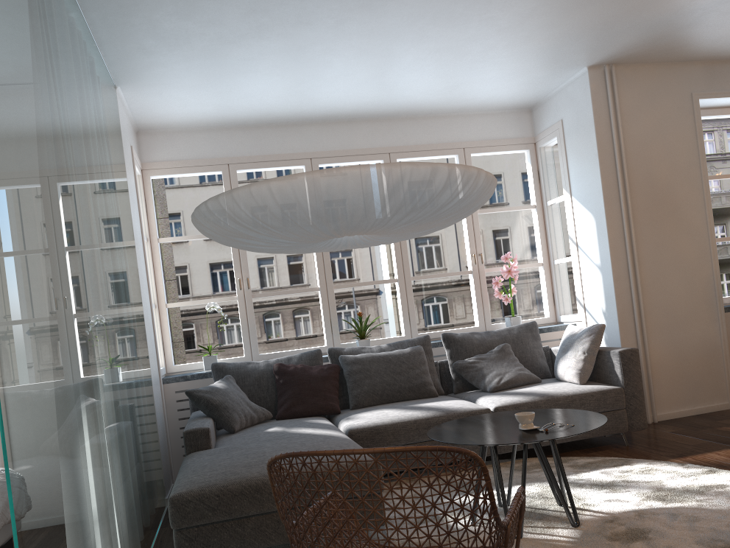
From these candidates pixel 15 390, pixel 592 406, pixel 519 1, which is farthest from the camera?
pixel 592 406

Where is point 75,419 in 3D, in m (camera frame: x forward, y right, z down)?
(2.14, -0.97, 0.48)

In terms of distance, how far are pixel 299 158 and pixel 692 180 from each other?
3187 mm

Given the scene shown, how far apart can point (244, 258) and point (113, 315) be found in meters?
2.29

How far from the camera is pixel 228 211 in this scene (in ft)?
8.85

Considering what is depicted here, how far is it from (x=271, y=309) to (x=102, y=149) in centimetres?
5746

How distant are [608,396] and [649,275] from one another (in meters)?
1.28

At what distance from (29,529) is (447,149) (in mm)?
4900

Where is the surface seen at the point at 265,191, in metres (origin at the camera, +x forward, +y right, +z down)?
(2.56, -0.39, -0.32)

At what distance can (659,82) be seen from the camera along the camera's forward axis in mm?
5267

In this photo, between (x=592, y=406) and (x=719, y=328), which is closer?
(x=592, y=406)

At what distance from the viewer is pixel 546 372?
5.07 metres

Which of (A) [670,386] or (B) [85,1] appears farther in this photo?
(A) [670,386]

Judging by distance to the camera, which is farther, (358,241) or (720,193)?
(720,193)

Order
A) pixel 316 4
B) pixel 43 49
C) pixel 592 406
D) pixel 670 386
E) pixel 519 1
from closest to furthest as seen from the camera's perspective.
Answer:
pixel 43 49 < pixel 316 4 < pixel 519 1 < pixel 592 406 < pixel 670 386

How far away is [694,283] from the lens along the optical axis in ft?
17.0

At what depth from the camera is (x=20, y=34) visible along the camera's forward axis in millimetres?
2136

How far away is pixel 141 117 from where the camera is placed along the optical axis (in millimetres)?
5035

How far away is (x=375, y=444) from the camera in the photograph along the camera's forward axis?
395 cm

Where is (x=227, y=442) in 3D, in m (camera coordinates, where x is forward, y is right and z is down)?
(3.83, -0.82, 1.01)

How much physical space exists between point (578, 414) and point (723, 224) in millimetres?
57695

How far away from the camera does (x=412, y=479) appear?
4068mm

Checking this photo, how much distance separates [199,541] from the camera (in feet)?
9.11
